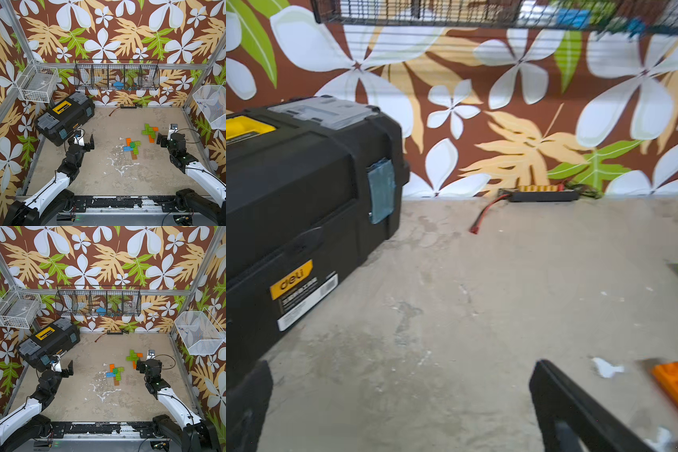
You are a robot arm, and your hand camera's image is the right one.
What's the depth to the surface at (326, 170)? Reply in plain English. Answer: Roughly 247 mm.
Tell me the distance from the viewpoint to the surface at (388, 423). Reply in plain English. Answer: 237 mm or so.
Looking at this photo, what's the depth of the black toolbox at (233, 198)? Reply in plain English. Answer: The depth is 176 mm.
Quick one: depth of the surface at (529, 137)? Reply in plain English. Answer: Roughly 561 mm from the viewpoint.
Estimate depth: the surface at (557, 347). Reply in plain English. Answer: It's roughly 331 mm from the lens.
